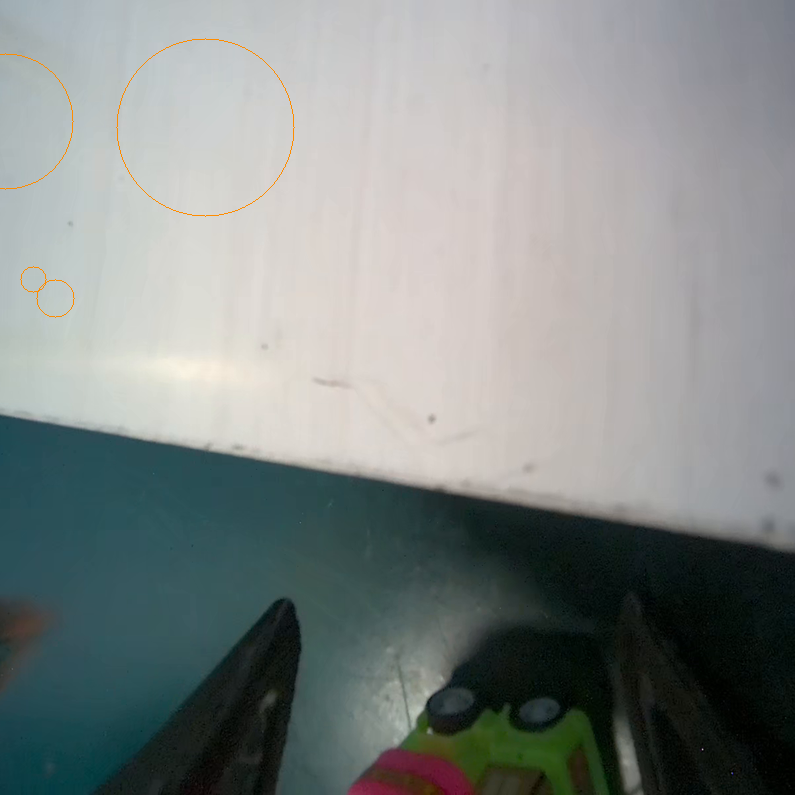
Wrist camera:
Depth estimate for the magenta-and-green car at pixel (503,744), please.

9.1 centimeters.

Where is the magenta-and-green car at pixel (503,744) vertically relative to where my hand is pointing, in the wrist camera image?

1.9 centimeters down.

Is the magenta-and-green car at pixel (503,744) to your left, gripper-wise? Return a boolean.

False

